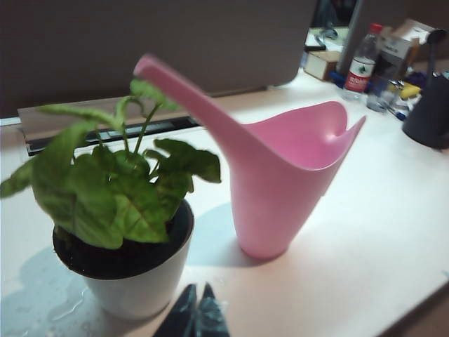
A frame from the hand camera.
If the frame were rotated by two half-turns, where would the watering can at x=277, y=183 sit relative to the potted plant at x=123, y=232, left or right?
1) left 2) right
2)
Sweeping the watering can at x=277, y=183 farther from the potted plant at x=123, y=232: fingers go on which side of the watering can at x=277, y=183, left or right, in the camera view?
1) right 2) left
2)
